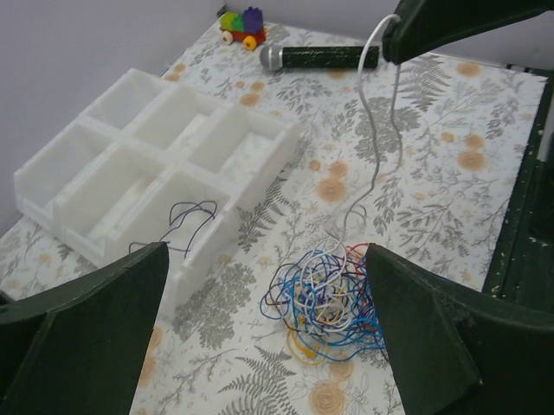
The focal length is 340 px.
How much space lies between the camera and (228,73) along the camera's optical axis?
71.6 centimetres

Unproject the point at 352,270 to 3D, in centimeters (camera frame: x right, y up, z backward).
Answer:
(11.2, -8.1, -46.0)

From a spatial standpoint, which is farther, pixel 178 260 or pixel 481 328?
pixel 178 260

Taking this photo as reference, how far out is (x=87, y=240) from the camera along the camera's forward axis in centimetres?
50.3

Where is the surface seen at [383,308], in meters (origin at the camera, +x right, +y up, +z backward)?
(0.043, -0.037, -0.127)

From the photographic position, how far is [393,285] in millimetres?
118

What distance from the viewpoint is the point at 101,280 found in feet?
0.318

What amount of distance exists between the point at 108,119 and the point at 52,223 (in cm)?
22.6

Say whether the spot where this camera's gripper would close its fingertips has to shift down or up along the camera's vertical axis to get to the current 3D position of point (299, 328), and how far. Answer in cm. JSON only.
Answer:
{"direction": "down", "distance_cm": 13.1}

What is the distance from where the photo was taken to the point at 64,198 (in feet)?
1.635

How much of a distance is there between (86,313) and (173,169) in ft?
1.409

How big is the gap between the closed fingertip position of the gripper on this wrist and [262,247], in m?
0.350

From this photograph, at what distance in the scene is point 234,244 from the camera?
50.7 centimetres

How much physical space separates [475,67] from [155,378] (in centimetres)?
73.7

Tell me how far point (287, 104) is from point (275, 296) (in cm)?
36.9

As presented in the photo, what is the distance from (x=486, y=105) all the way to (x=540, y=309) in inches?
13.60

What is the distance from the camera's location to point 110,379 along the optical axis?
0.097 m

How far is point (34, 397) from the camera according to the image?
0.068 m

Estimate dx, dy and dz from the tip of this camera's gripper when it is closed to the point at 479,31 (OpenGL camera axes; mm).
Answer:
(106, 108, -19)

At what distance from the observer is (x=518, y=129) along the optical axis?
1.765ft

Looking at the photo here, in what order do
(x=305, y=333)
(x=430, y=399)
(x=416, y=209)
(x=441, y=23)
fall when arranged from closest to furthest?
(x=430, y=399) < (x=441, y=23) < (x=305, y=333) < (x=416, y=209)

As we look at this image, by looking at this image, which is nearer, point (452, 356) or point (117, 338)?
point (452, 356)

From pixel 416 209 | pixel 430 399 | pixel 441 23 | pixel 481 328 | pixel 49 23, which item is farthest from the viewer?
pixel 49 23

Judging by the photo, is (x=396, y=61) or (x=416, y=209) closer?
(x=396, y=61)

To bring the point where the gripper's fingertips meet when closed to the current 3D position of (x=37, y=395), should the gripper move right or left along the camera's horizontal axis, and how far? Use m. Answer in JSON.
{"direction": "left", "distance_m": 0.046}

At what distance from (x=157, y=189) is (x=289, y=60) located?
0.380 m

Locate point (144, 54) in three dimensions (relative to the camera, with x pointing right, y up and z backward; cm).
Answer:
(-26.7, 33.0, -71.4)
